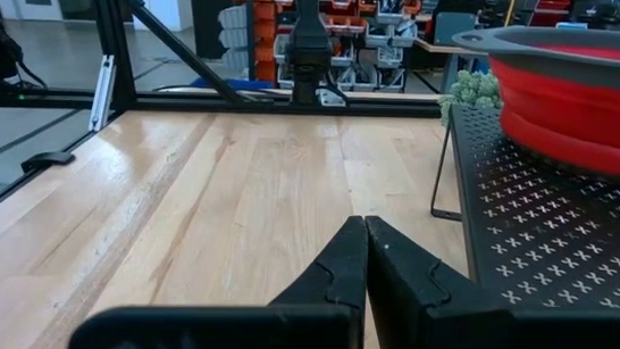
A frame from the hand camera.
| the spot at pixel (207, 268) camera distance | 14.0 inches |
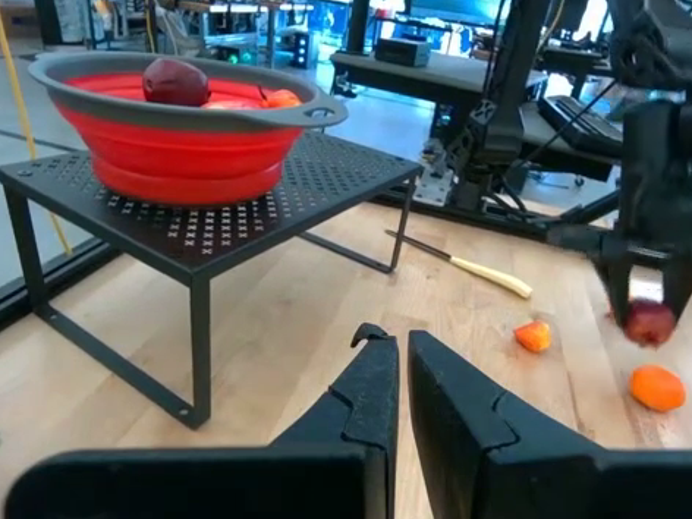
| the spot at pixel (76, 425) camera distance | 13.0 inches |
